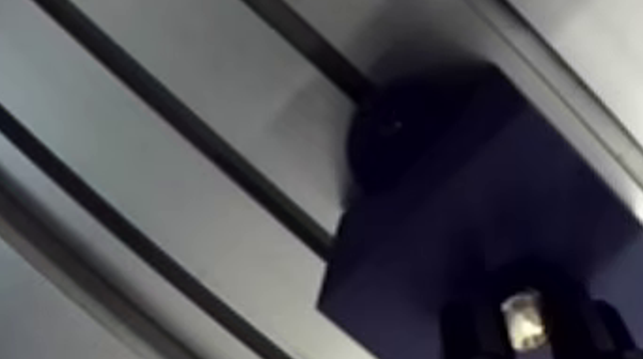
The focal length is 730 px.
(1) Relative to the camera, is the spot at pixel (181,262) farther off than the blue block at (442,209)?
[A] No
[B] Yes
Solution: B
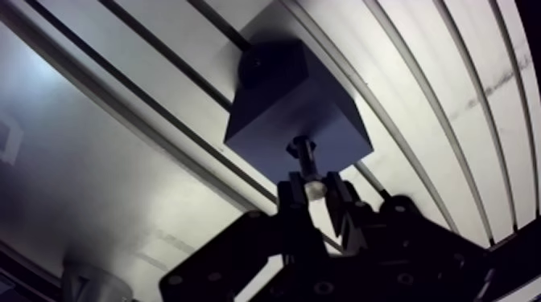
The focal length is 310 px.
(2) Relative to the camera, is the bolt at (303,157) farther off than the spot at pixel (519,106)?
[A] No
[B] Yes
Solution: A
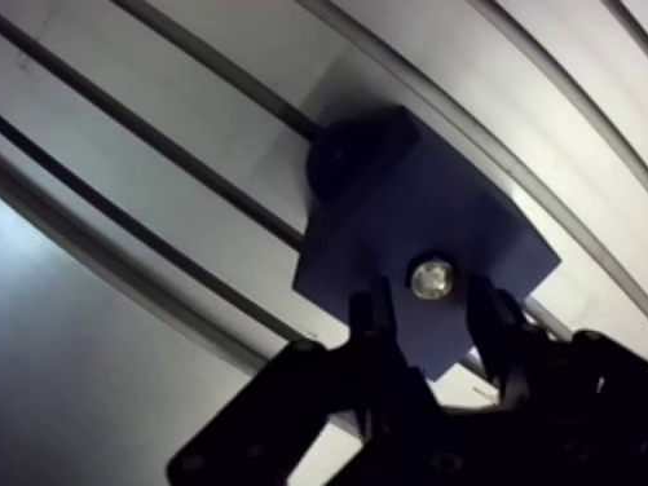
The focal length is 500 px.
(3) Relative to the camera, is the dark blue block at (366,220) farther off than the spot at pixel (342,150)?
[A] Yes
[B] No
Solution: B
